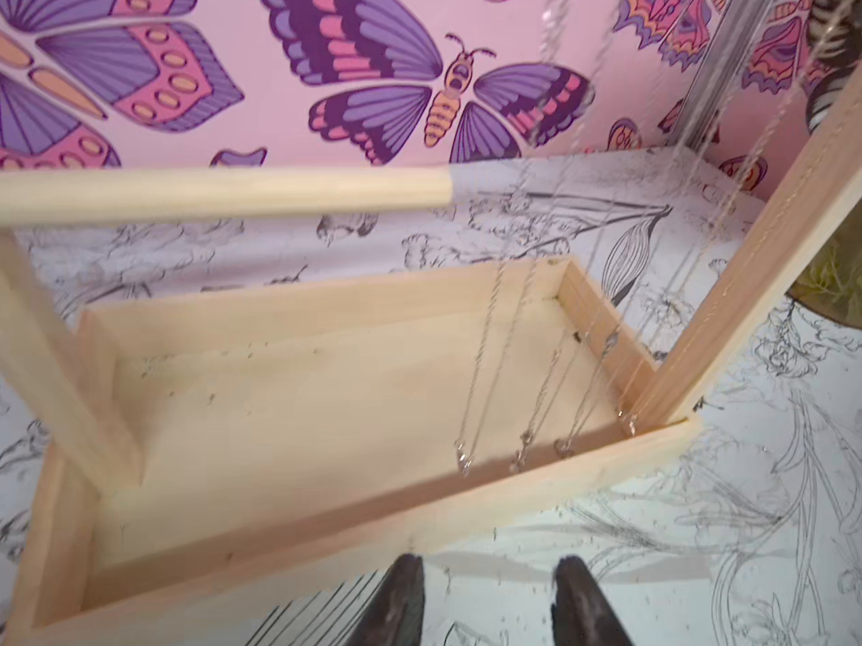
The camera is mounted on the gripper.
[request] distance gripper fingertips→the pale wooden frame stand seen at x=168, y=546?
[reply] I estimate 17.6 cm.
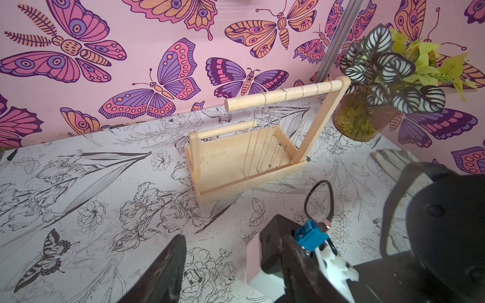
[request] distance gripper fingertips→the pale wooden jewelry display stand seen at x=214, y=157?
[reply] I estimate 39.4 cm.
